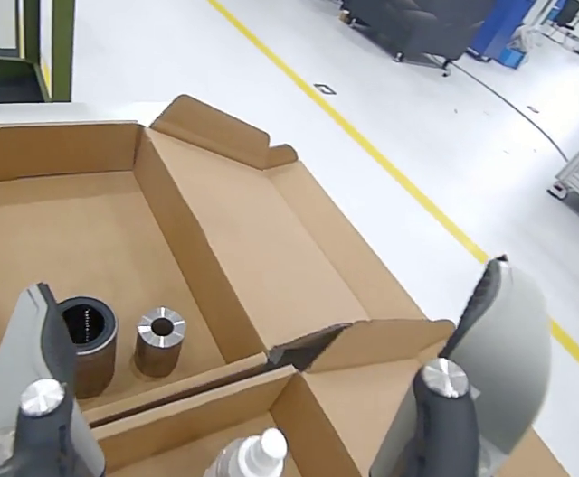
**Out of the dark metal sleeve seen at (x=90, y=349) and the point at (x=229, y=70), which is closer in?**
Of the dark metal sleeve seen at (x=90, y=349) and the point at (x=229, y=70), nearest the camera position is the dark metal sleeve seen at (x=90, y=349).

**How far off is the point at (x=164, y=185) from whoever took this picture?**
The photo places the point at (x=164, y=185) at a depth of 0.47 metres.

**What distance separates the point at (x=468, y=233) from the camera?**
Measured from the camera, the point at (x=468, y=233) is 1.96 metres away.

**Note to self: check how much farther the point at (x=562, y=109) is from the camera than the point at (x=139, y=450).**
Subtracting the depth of the point at (x=139, y=450) from that of the point at (x=562, y=109) gives 4.28 metres.

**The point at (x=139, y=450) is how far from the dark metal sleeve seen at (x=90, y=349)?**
The real-world distance between the dark metal sleeve seen at (x=90, y=349) and the point at (x=139, y=450) is approximately 0.09 metres.

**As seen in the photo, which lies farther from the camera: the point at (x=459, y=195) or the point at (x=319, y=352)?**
Given the point at (x=459, y=195) and the point at (x=319, y=352), the farther one from the lens is the point at (x=459, y=195).

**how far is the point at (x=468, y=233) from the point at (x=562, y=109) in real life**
The Euclidean distance from the point at (x=562, y=109) to the point at (x=468, y=233) measures 3.56 metres.

